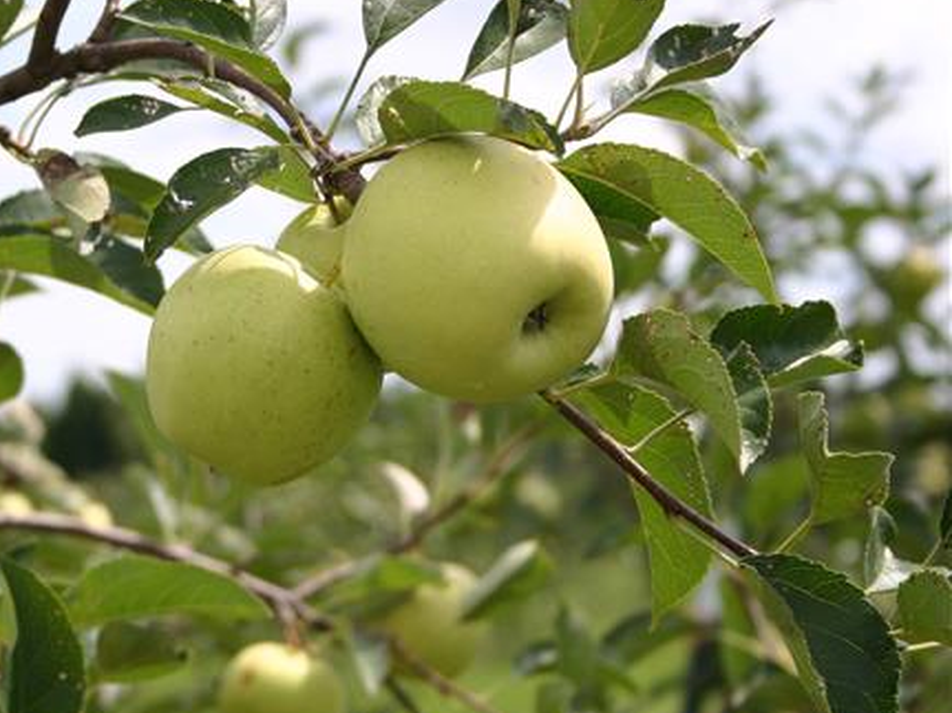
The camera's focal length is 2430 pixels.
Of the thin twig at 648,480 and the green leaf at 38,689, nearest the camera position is the thin twig.
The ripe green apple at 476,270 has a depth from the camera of 0.633 meters.
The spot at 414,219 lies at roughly 0.637 meters from the camera.
